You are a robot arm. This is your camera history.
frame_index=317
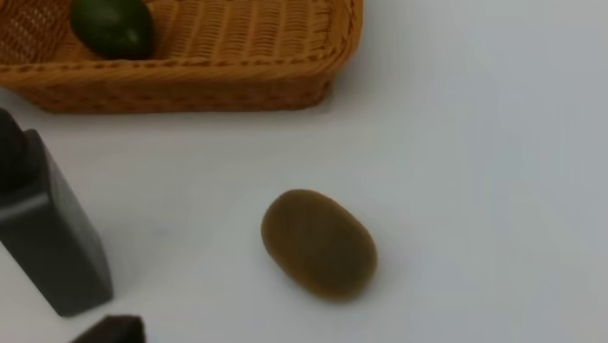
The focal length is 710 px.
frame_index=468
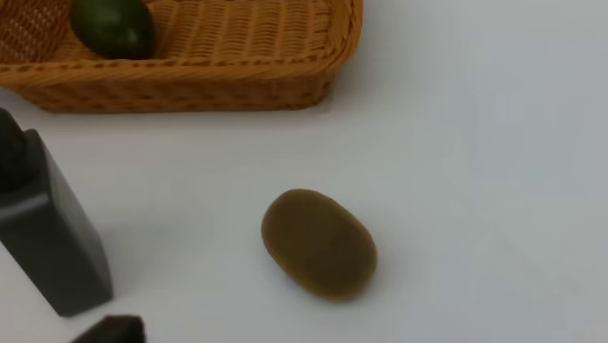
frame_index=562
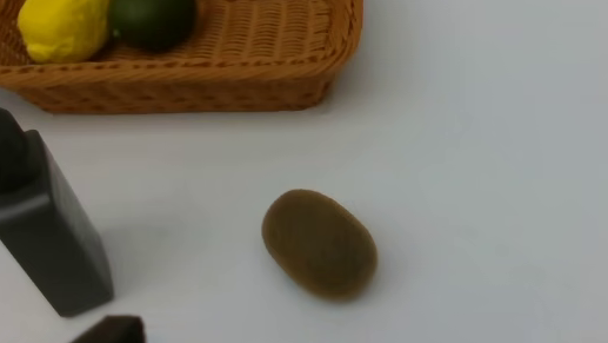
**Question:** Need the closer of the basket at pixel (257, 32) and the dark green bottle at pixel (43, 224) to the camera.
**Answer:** the dark green bottle

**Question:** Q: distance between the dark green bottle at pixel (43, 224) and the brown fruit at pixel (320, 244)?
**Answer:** approximately 15.1 cm

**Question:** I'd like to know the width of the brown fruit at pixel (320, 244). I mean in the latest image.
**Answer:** approximately 5.3 cm

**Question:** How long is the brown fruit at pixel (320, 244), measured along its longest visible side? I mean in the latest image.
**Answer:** approximately 8.2 cm

